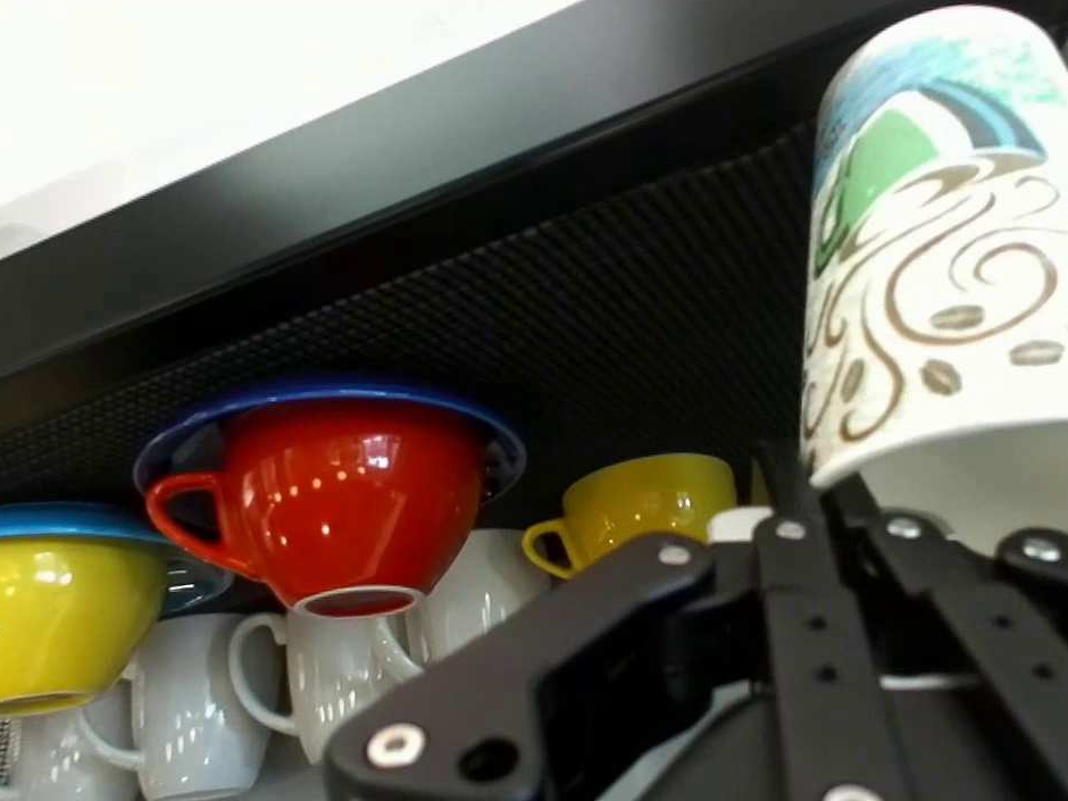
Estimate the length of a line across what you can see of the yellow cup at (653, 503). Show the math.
True size ≈ 11.2 cm
Opposite edges: (523, 539), (732, 483)
Size in pixels = sqrt((732 - 523)^2 + (539 - 483)^2) = 216 px
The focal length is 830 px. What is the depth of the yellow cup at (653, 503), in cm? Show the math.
Distance = focal length * true size / size in pixels = 830 * 11.2 / 216 = 43.0 cm
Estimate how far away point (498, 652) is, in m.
0.099
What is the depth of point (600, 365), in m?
0.310
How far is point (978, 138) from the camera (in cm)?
16.2
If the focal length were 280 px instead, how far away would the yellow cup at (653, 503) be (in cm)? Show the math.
Distance = focal length * true size / size in pixels = 280 * 11.2 / 216 = 14.5 cm
